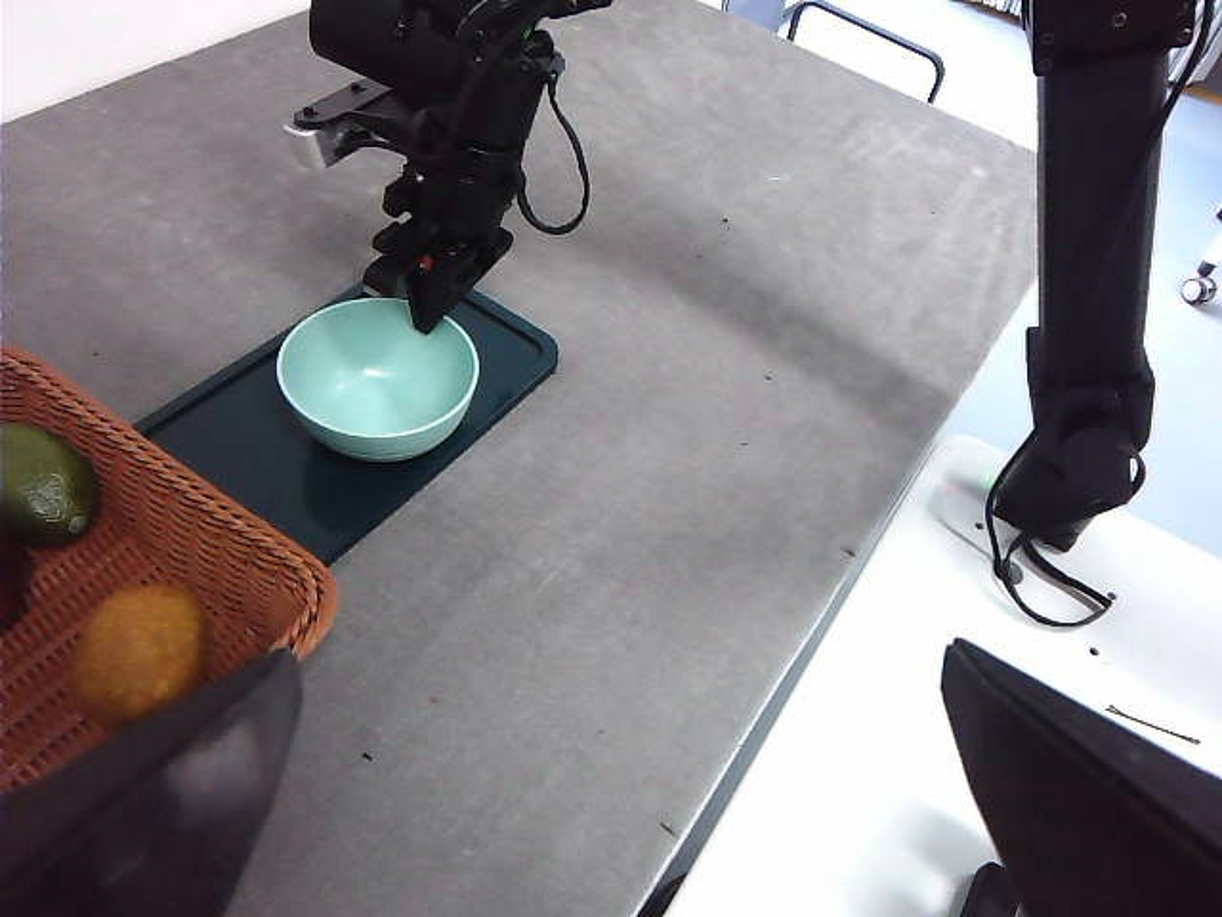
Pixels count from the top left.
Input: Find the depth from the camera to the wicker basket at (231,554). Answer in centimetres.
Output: 46.2 centimetres
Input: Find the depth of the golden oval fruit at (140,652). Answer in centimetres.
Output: 41.2 centimetres
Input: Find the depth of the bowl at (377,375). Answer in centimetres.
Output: 60.0 centimetres
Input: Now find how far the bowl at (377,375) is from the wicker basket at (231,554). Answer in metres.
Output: 0.180 metres
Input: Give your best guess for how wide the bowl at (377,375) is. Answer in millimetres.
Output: 126 millimetres
